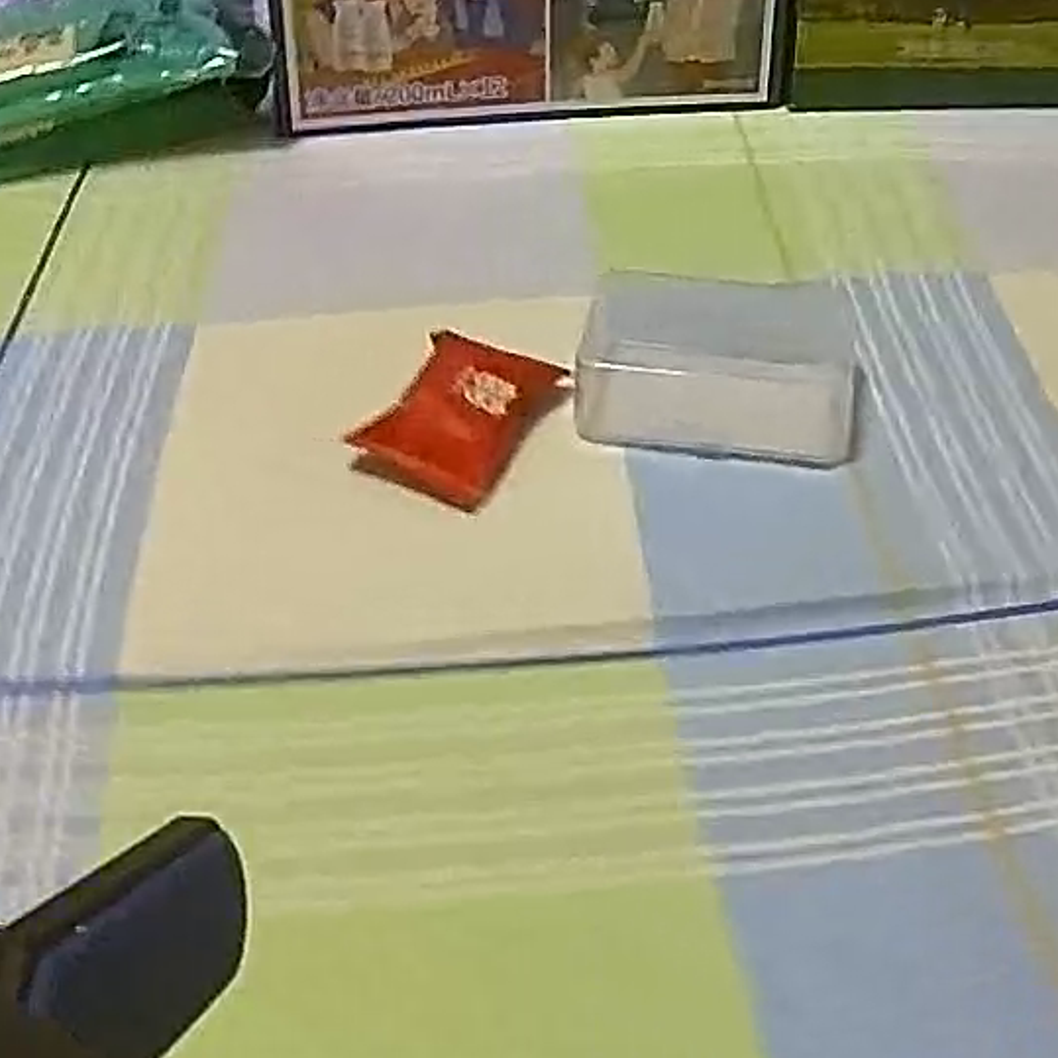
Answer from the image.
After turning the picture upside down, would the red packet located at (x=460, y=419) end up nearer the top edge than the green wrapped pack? yes
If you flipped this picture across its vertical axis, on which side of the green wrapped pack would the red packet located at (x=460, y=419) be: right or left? left
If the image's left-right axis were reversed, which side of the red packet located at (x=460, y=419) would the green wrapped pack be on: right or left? right
